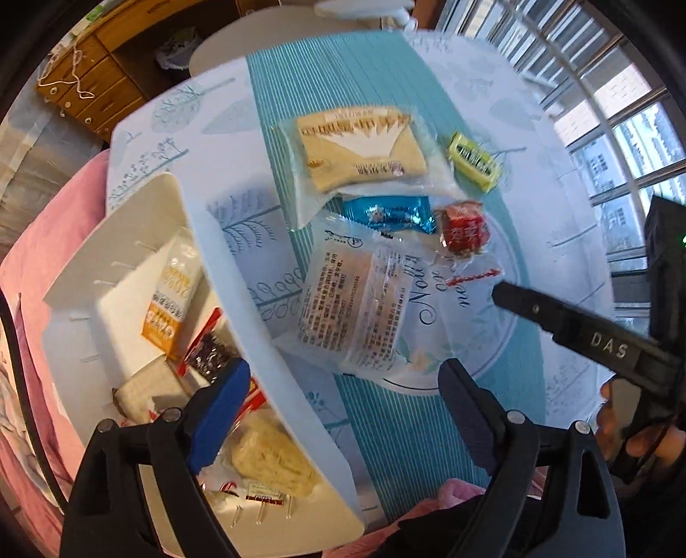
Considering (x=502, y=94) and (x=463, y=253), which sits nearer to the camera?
(x=463, y=253)

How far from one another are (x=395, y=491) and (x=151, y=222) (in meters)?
0.364

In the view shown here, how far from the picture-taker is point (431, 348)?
0.763 ft

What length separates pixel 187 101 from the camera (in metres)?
0.233

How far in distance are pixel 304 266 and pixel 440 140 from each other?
201 millimetres

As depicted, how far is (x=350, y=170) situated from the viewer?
193 millimetres

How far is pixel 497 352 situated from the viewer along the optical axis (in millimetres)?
235

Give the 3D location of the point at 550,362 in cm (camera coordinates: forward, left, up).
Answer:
(23.8, -25.5, -8.7)

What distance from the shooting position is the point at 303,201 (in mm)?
206

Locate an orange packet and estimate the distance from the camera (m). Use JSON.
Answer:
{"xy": [169, 301], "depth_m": 0.204}

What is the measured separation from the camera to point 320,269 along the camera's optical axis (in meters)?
0.189

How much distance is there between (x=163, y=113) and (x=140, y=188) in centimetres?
21.0

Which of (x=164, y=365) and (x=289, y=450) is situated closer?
(x=289, y=450)

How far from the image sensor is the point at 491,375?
23.4 cm

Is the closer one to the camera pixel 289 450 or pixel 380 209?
pixel 289 450

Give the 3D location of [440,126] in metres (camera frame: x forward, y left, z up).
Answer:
(0.241, -0.112, 0.186)

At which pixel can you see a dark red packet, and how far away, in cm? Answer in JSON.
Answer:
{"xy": [210, 348], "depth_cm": 20.1}

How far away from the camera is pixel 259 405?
20.2 cm

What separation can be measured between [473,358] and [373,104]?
289 mm

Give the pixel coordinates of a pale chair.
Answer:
[246, 34]

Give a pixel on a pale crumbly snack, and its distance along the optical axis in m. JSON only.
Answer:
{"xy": [270, 464], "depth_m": 0.177}
